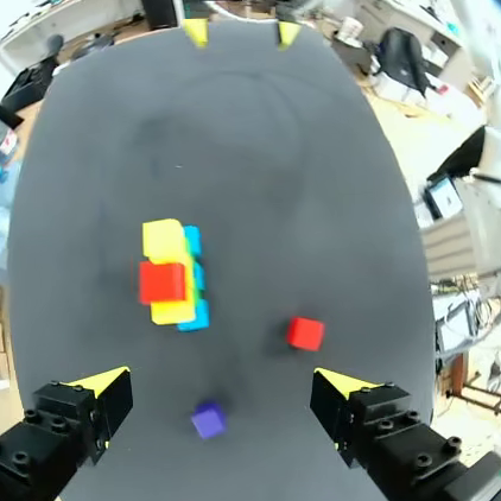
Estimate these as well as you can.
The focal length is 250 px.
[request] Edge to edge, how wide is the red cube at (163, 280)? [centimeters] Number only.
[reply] 3.5
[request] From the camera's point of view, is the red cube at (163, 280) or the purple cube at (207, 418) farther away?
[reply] purple cube
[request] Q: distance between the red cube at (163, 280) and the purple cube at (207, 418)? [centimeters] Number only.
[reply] 17.4
